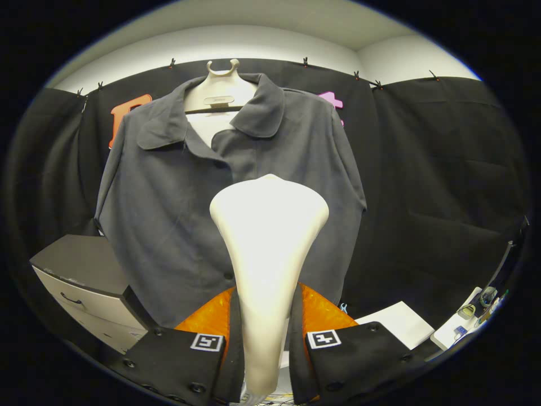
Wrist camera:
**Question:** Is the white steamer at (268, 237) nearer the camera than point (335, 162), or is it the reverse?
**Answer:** Going with the white steamer at (268, 237).

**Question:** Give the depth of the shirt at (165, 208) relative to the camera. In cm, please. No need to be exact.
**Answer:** I'd say 25 cm.

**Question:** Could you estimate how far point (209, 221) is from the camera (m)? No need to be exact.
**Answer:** Roughly 0.26 m.

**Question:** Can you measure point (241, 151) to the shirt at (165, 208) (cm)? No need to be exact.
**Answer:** It's about 15 cm.

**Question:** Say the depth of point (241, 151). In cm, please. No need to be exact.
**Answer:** The depth is 26 cm.

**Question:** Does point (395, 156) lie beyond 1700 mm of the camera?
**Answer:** nope

